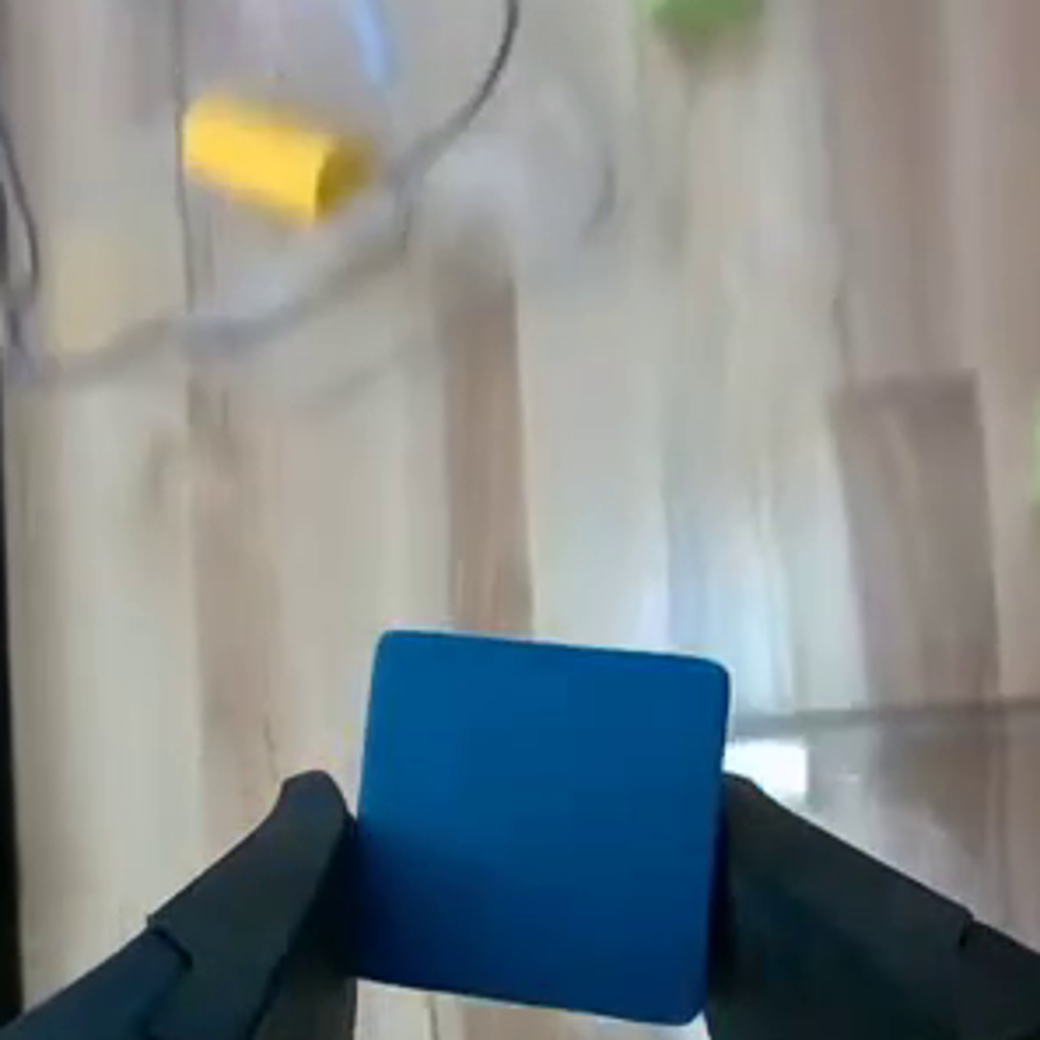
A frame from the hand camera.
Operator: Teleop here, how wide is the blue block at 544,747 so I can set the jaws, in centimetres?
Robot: 3.0 cm
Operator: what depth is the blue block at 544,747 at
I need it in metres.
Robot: 0.095 m
